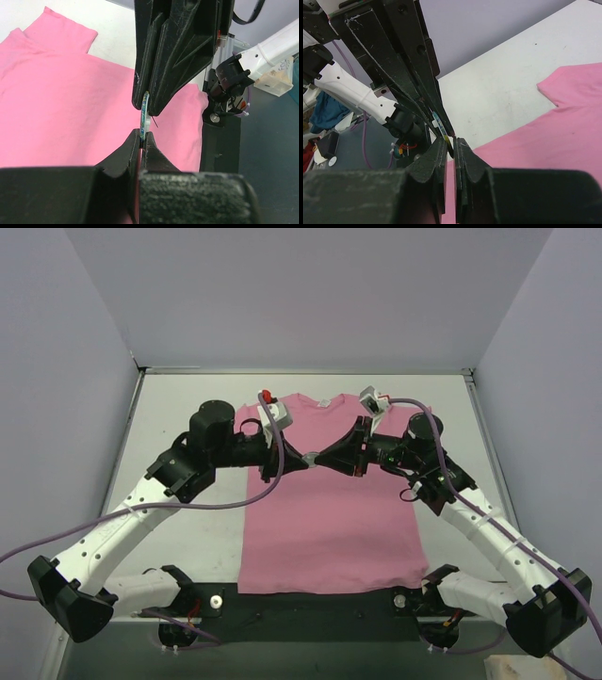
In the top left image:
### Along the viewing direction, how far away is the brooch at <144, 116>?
Close to 13.0 cm.

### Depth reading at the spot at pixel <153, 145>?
10.9 cm.

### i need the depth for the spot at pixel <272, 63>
Maybe 39.2 cm.

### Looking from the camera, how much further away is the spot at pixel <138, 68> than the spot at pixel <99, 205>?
It's 10.0 cm deeper.

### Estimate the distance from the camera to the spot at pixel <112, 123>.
That's 46.6 cm.

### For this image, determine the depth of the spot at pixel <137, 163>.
Depth: 8.6 cm.

